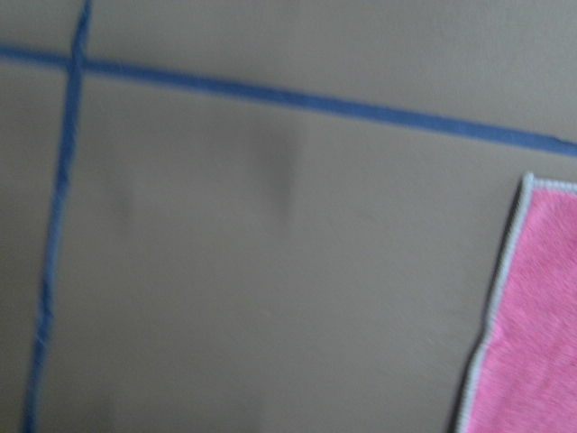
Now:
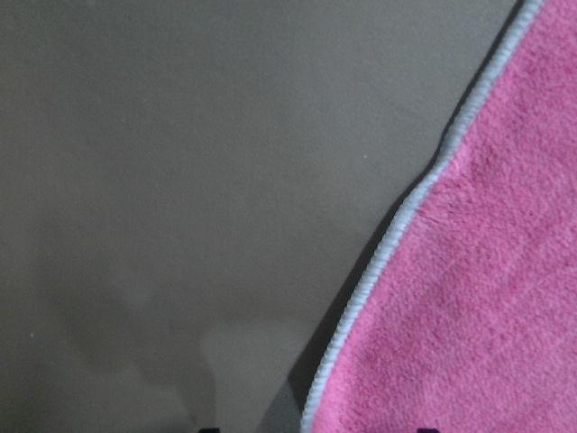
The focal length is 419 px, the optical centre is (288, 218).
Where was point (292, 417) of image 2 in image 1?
out of view
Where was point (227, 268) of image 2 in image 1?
[324, 362]
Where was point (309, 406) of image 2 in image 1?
out of view
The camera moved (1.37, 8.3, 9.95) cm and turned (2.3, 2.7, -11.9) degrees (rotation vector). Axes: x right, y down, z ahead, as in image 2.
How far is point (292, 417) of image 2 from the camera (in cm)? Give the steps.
Match in image 1: out of view, so can't triangulate
Depth ~ 16.5 cm
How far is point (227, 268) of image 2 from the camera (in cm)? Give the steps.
Match in image 1: (324, 362)
Lens distortion: small
Corrected for the turn = (324, 362) rotated by (-2.3, -2.7, 11.9) degrees = (272, 383)
Parallax in y = 383 - 268 = 115 px
Pixels from centre = 383 - 218 = 165 px
Depth = (focal length * move down - pixels from centre * move ahead) / parallax = (419 * 8.3 - 165 * 9.95) / 115 = (3477.7 - 1641.75) / 115 = 1835.95 / 115 = 16.0 cm
